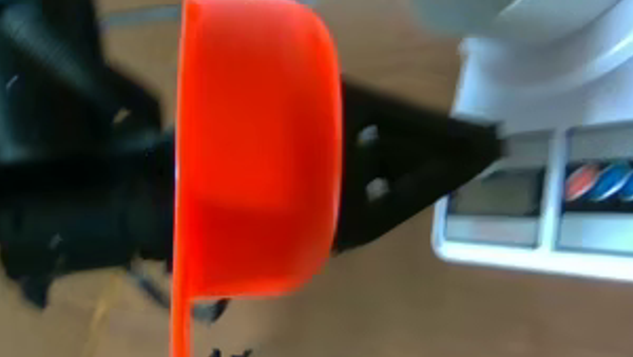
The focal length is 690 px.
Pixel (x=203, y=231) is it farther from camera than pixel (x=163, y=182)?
no
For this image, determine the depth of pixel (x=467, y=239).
0.377 m or so.
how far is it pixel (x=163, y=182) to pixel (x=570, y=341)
Somewhere around 0.194 m.
